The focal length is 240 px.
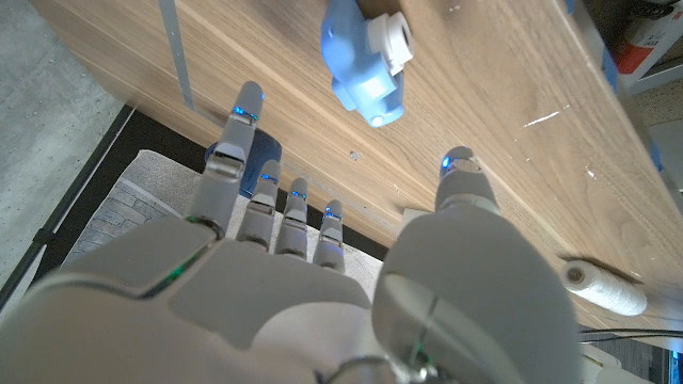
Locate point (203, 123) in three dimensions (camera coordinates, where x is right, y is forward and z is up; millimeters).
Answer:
(-288, 511, 149)

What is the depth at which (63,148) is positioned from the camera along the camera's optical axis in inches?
22.64

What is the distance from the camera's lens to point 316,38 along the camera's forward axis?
211 mm

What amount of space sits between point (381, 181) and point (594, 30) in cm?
29.5

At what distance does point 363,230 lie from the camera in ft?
2.740

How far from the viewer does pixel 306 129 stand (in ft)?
1.176

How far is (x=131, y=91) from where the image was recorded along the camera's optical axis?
0.514 m

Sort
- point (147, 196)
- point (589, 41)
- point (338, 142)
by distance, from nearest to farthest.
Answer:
point (589, 41) → point (338, 142) → point (147, 196)

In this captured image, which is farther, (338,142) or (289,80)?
(338,142)

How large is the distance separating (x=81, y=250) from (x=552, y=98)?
811 mm

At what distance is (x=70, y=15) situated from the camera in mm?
337

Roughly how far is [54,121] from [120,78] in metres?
0.193

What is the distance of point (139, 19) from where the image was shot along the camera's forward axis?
0.285m

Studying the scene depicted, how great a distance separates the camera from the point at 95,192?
57.4cm

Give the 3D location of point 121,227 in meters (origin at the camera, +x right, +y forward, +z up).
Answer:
(-0.515, 0.564, -0.066)

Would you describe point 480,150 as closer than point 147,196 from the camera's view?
Yes

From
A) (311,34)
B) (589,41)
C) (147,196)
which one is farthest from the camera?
(147,196)

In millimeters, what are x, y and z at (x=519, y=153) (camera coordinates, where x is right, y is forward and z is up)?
(181, 234, 41)

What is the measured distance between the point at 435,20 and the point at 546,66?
7.9 centimetres

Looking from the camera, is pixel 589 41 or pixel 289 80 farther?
pixel 289 80

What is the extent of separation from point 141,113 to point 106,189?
20.1cm

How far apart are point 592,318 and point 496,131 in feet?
2.625

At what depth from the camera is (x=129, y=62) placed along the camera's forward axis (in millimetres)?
394
